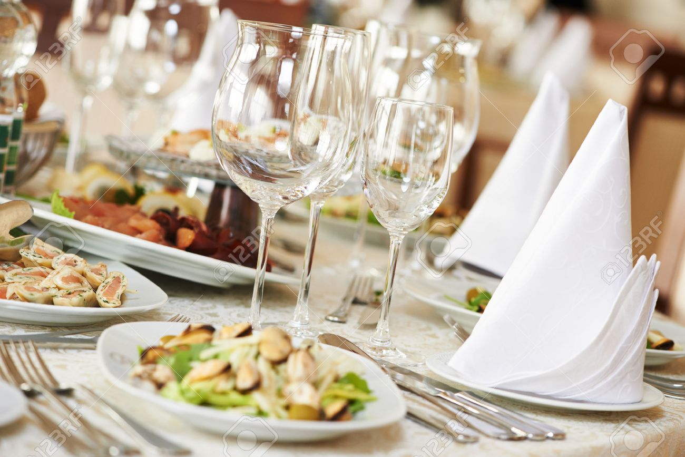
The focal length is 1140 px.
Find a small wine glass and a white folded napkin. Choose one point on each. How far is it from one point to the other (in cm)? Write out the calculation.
Small wine glass: at (335, 175), depth ≈ 81.5 cm
White folded napkin: at (573, 289), depth ≈ 77.8 cm
Difference across the image ≈ 18.1 cm
Depth difference = 81.5 - 77.8 = 3.7 cm
Total distance = √(difference across the image² + depth difference²) = √(18.1² + 3.7²) = 18.5 cm
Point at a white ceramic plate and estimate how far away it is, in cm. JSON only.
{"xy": [234, 423], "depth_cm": 63.1}
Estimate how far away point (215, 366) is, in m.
0.651
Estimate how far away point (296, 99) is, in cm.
77.0
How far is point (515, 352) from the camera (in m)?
0.766
